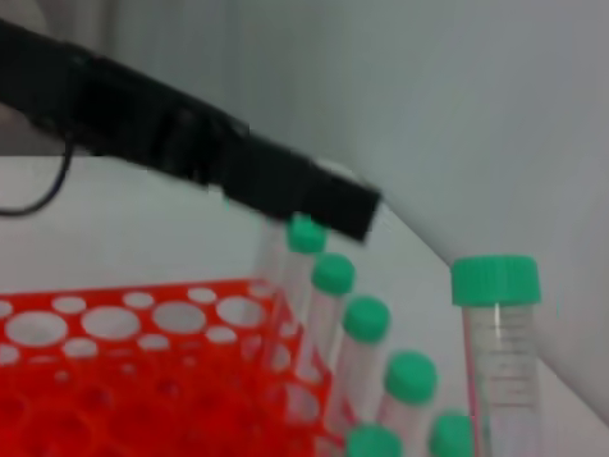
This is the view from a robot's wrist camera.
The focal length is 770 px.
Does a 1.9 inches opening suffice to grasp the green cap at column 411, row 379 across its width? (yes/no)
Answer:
Yes
